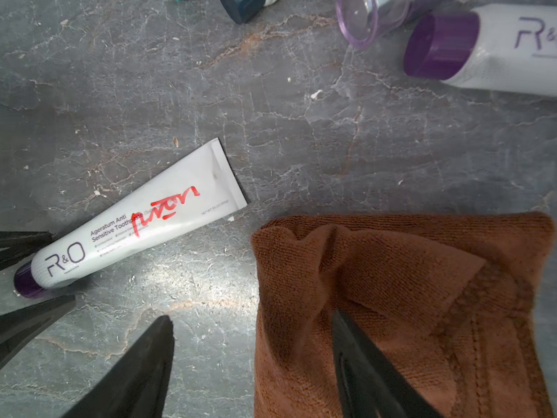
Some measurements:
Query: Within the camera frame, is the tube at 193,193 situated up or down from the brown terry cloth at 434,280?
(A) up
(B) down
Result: A
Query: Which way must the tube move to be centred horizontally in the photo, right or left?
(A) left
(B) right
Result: B
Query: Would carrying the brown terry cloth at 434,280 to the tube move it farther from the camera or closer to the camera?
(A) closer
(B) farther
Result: B
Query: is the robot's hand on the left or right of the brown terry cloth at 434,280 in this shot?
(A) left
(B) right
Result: A
